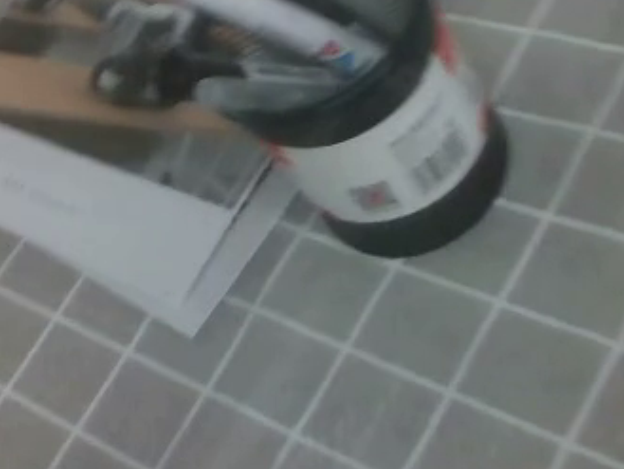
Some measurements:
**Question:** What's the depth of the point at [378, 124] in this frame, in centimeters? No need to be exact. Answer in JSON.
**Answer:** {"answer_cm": 39}

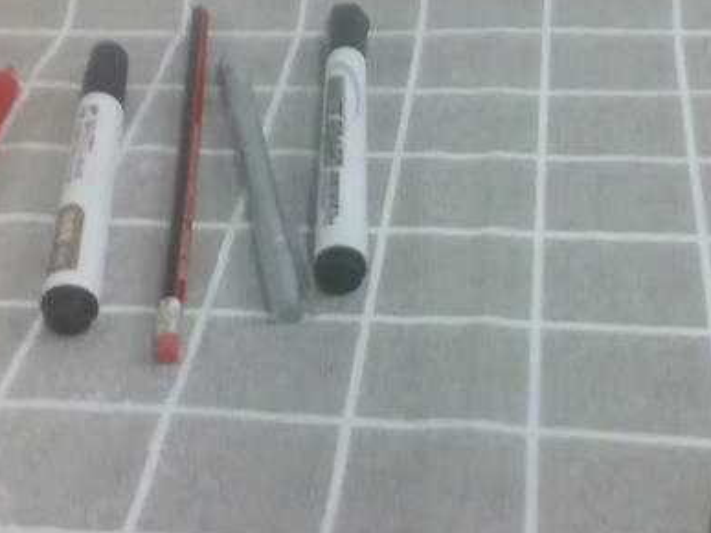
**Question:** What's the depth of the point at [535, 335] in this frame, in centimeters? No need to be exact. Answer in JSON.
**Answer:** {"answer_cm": 30}

